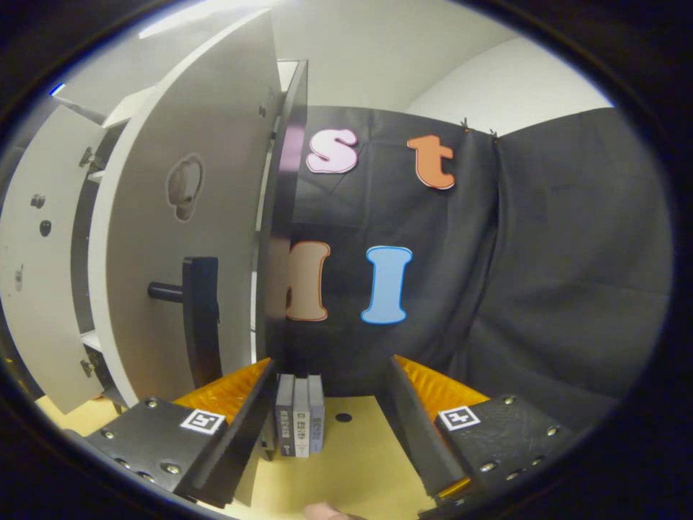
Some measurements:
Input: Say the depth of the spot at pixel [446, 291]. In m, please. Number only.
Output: 0.810
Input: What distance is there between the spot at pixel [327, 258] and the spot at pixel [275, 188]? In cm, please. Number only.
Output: 51.0
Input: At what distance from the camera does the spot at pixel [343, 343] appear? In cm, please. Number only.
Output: 82.6
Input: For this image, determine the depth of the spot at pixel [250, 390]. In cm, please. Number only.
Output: 9.5
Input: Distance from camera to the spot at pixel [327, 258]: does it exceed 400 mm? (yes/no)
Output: yes
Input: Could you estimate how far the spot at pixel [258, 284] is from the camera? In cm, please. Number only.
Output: 30.8
